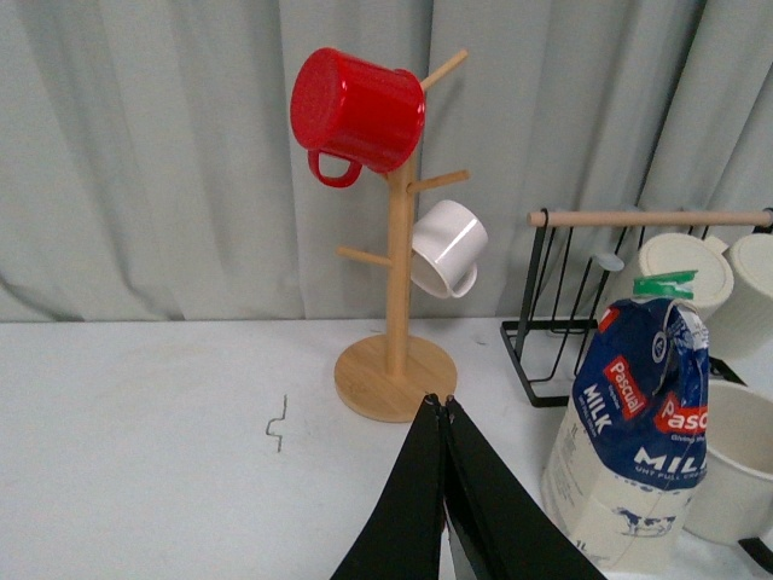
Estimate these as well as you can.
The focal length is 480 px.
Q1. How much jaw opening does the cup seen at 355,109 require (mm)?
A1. The cup seen at 355,109 measures 92 mm across.

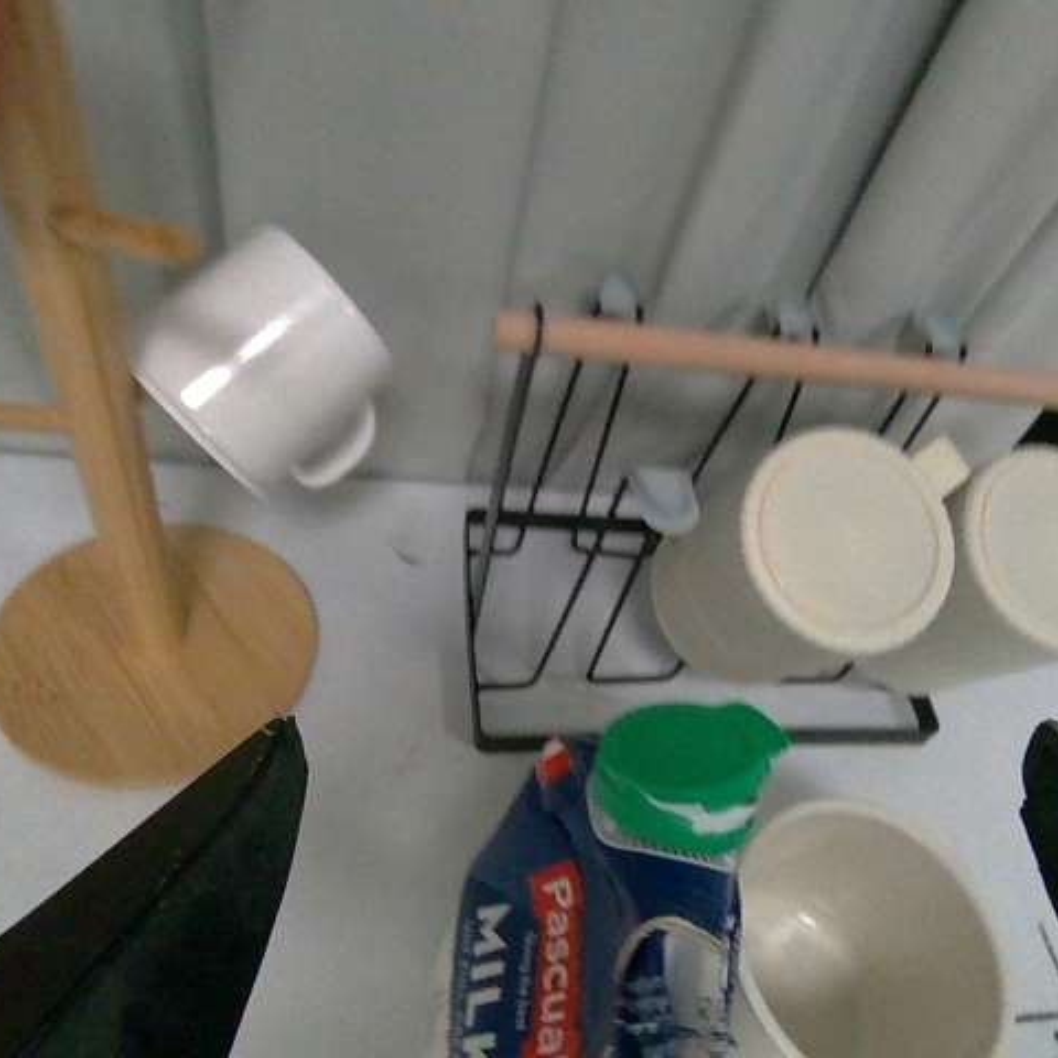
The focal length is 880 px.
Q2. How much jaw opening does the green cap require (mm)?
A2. The green cap measures 30 mm across.

